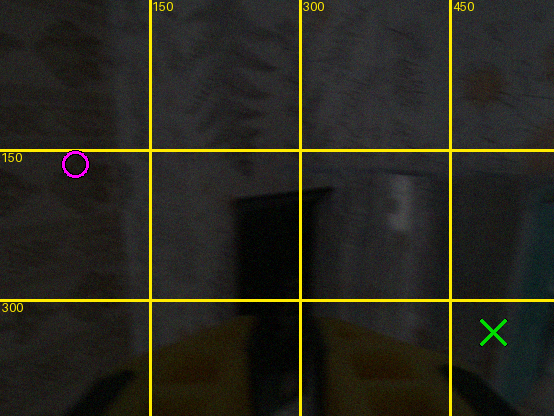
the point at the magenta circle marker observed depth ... 14.9 inches
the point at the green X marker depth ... 6.8 inches
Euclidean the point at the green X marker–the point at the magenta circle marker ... 16.3 inches
